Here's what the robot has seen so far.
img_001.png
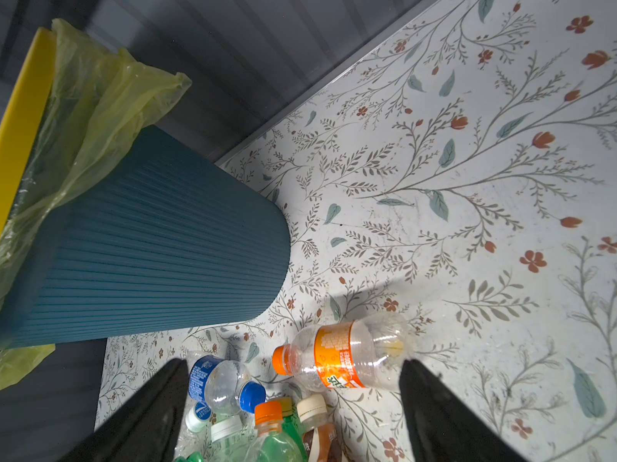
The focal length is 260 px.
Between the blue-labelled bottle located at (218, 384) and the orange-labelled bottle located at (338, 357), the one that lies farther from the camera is the blue-labelled bottle.
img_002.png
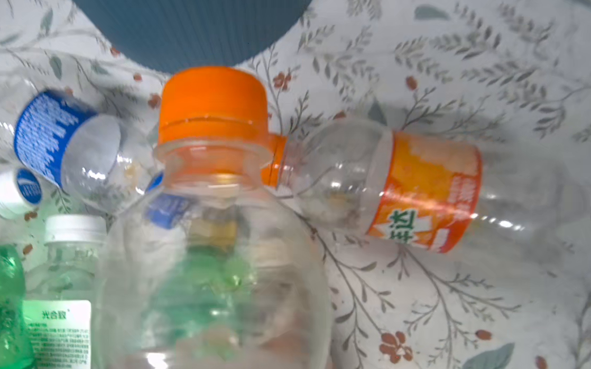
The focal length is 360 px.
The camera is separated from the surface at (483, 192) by 194 millimeters.
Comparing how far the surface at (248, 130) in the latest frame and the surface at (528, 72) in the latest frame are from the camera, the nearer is the surface at (248, 130) in the latest frame.
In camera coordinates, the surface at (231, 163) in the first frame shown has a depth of 525 millimeters.
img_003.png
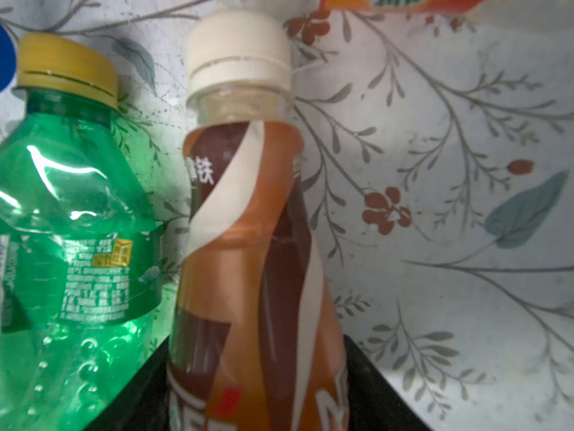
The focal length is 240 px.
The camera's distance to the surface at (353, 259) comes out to 107 millimeters.
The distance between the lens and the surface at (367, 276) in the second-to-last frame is 242 millimeters.
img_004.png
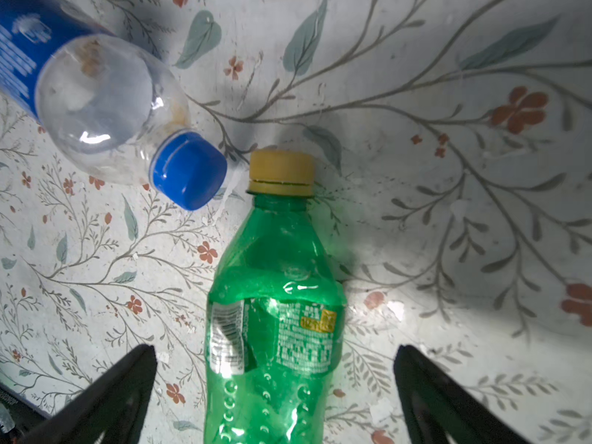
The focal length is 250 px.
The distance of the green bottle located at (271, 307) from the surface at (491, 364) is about 103 millimeters.
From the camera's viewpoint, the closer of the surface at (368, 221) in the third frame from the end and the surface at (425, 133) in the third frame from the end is the surface at (368, 221) in the third frame from the end.
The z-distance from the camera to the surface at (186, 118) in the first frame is 485 millimeters.
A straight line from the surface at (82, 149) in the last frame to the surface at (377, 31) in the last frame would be 134 millimeters long.
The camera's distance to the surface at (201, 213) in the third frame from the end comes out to 79 millimeters.
